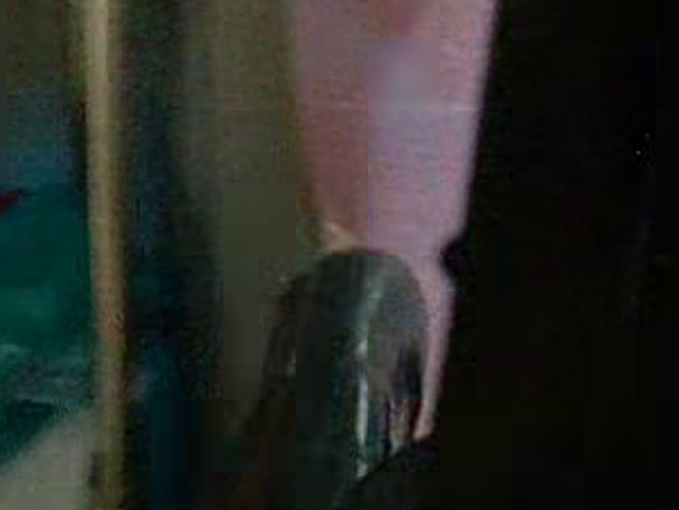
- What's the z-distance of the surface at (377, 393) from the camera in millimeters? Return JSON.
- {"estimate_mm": 78}
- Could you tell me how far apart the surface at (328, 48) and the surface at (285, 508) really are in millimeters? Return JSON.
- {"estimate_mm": 236}
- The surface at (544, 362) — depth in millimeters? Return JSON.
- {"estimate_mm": 53}
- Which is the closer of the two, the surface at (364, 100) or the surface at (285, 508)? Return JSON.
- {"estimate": "surface at (285, 508)"}
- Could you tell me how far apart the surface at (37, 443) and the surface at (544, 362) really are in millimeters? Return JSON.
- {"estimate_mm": 617}
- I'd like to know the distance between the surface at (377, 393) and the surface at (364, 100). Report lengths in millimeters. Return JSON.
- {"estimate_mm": 223}
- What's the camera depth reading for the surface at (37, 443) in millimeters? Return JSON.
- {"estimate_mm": 618}
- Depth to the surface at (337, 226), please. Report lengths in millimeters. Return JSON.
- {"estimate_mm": 314}
